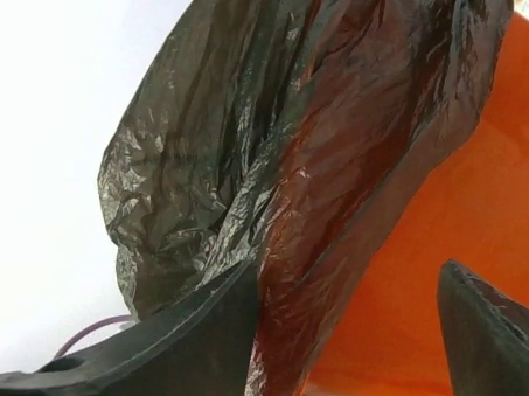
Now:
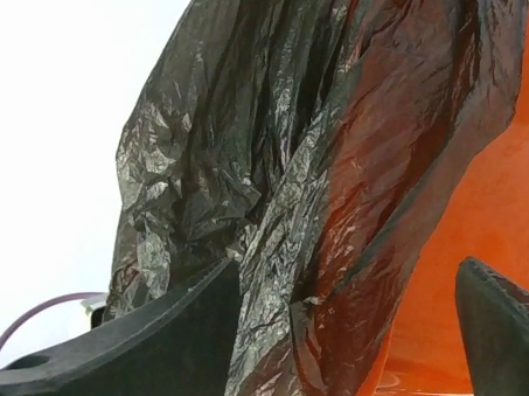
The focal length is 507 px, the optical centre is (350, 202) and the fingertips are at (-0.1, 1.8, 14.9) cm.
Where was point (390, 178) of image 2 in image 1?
[337, 188]
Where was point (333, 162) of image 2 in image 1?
[284, 174]
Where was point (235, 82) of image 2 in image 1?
[207, 106]
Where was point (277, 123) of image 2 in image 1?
[239, 140]
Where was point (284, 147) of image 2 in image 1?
[244, 163]
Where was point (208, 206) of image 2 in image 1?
[177, 220]
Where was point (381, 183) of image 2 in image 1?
[327, 193]
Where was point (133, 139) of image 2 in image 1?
[111, 161]
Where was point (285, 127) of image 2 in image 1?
[245, 144]
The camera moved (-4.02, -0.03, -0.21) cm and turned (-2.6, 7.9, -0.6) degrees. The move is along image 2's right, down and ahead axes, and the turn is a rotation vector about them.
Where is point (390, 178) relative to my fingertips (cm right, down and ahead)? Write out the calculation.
In image 1: (337, 188)
Lens distortion: small
With the camera's turn undone = (337, 188) rotated by (2.6, -7.9, 0.6) degrees = (266, 164)
Parallax in x = 266 - 390 = -124 px
Pixels from centre = 266 - 350 = -84 px
Depth = (focal length * move right - pixels from centre * move ahead) / parallax = (507 * (-4.02) - (-84) * (-0.21)) / (-124) = (-2038.14 - 17.64) / (-124) = -2055.78 / (-124) = 16.6 cm
Right of the camera = (x - centre x) * depth / focal length = (390 - 350) * 16.6 / 507 = 1.3 cm
Down from the camera = (y - centre y) * depth / focal length = (178 - 202) * 16.6 / 507 = -0.8 cm
Offset = (right, down, depth) - fingertips = (1.3, -0.8, 16.6) - (-0.1, 1.8, 14.9) = (1.4, -2.6, 1.7) cm
Between the fingers? no
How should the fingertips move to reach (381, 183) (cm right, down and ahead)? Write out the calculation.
In image 1: (327, 193)
Lens distortion: small
With the camera's turn undone = (327, 193) rotated by (2.6, -7.9, 0.6) degrees = (256, 169)
Parallax in x = 256 - 381 = -125 px
Pixels from centre = 256 - 350 = -94 px
Depth = (focal length * move right - pixels from centre * move ahead) / parallax = (507 * (-4.02) - (-94) * (-0.21)) / (-125) = (-2038.14 - 19.74) / (-125) = -2057.88 / (-125) = 16.5 cm
Right of the camera = (x - centre x) * depth / focal length = (381 - 350) * 16.5 / 507 = 1.0 cm
Down from the camera = (y - centre y) * depth / focal length = (183 - 202) * 16.5 / 507 = -0.6 cm
Offset = (right, down, depth) - fingertips = (1.0, -0.6, 16.5) - (-0.1, 1.8, 14.9) = (1.1, -2.4, 1.6) cm
Between the fingers? no
